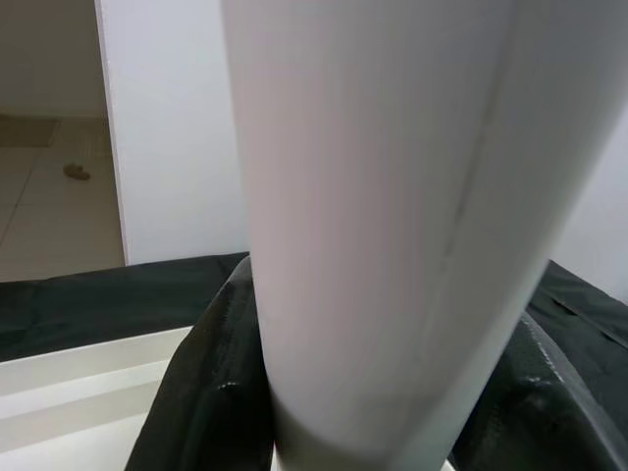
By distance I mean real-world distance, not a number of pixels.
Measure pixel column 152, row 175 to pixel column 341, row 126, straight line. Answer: Roughly 43.7 cm.
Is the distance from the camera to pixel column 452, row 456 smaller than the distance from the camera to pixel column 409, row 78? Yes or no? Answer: no
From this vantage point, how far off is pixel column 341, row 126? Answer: Maybe 4.6 cm.
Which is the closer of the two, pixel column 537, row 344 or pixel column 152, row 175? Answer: Pixel column 537, row 344, I think.
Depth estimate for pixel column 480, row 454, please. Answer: About 6.2 cm.
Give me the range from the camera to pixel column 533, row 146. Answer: Close to 4.5 cm.
